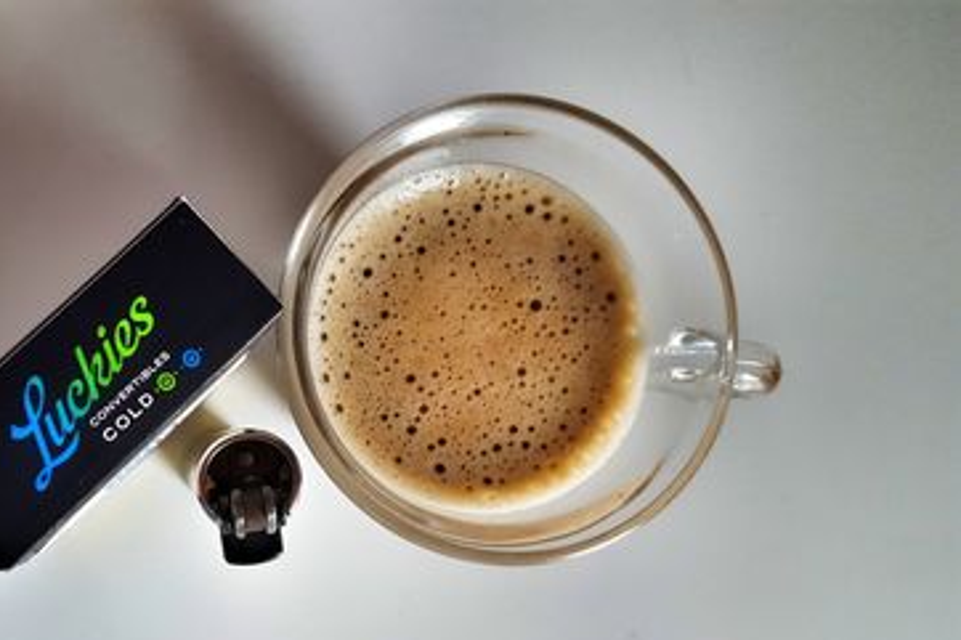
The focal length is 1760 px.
> the small dark metal object near [248, 492] how wide
2.6cm
> What's the z-distance of the glass rim near [295, 349] from the camera?
A. 63.8cm
B. 122.2cm
C. 33.3cm
D. 17.4cm
C
> is the coffee with crema near [476, 335] thinner than 4cm across
A. Yes
B. No
B
> Judging by the image, how wide do you think the glass rim near [295, 349] is?
A. 8.8cm
B. 5.0cm
A
> What's the distance from my viewpoint to the glass cup handle near [707, 367]?
A. 34.1cm
B. 20.4cm
A
> The glass coffee cup near [662, 335] width?
A. 3.8cm
B. 5.9cm
C. 9.0cm
C
> the glass cup handle near [707, 367], width
1.1cm
